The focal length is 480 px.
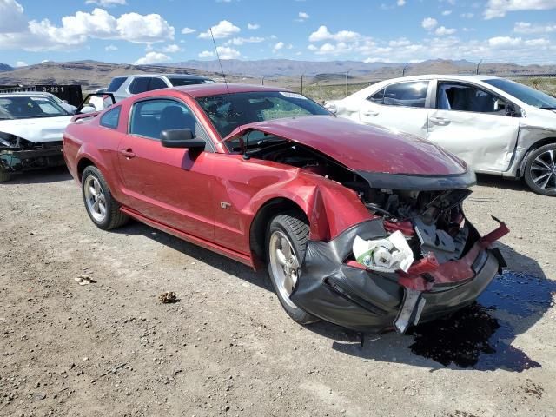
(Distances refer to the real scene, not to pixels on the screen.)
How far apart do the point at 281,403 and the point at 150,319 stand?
4.50ft

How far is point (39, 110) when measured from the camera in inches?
388

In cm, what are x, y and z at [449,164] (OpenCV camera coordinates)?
(124, -32, 345)

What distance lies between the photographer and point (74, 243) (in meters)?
5.20

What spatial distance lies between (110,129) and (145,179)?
3.16 feet

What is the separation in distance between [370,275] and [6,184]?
7.82m

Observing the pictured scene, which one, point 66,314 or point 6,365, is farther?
point 66,314

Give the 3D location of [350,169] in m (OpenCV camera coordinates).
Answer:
(0.47, -0.25, 3.09)

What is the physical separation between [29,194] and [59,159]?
1360 millimetres

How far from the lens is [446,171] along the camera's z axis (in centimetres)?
330

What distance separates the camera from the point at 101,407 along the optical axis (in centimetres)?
261

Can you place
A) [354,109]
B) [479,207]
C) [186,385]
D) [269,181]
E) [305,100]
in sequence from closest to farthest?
[186,385] → [269,181] → [305,100] → [479,207] → [354,109]

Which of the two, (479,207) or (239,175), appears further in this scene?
(479,207)

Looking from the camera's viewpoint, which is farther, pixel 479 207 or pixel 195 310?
pixel 479 207

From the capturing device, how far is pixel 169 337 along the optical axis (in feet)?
10.8

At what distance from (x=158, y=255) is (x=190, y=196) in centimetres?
100

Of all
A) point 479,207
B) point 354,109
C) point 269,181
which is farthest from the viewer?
point 354,109

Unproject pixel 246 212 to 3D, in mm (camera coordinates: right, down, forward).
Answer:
(-238, 29, 3578)

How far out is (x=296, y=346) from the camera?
3.15 metres

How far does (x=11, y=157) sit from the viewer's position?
27.1ft

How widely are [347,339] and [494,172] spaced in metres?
4.77

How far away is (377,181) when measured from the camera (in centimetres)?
299

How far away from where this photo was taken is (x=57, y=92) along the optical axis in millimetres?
16922
